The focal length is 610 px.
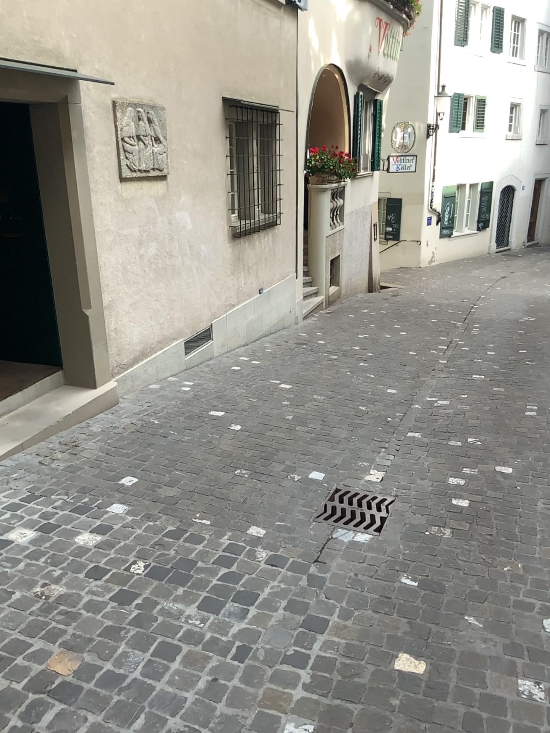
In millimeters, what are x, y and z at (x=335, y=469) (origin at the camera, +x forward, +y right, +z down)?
(4000, 403, 730)

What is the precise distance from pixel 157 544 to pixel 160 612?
536 millimetres

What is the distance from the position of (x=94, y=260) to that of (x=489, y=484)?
3.30 metres

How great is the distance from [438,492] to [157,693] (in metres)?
2.17

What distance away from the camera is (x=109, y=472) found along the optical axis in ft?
12.2

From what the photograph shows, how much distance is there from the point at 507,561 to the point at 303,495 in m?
1.17

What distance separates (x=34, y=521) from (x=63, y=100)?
2.82m

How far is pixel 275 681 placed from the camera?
6.91ft

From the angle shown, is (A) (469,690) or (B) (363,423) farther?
(B) (363,423)

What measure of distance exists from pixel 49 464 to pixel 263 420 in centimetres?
169

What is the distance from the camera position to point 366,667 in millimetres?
2182

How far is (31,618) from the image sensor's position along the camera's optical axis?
2338mm

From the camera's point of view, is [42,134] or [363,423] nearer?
[42,134]

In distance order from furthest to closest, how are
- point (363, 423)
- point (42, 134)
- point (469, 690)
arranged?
1. point (363, 423)
2. point (42, 134)
3. point (469, 690)

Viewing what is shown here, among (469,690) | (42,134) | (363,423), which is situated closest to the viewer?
(469,690)

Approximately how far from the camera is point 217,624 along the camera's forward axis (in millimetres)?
2387

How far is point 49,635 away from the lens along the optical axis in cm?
225

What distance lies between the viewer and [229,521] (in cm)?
322

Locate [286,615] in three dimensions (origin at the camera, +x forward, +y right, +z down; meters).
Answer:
(2.47, 0.05, 1.04)

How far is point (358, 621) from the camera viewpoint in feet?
8.01

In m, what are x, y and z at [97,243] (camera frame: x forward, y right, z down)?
(4.88, -1.41, -0.92)

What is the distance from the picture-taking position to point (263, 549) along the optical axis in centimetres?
296
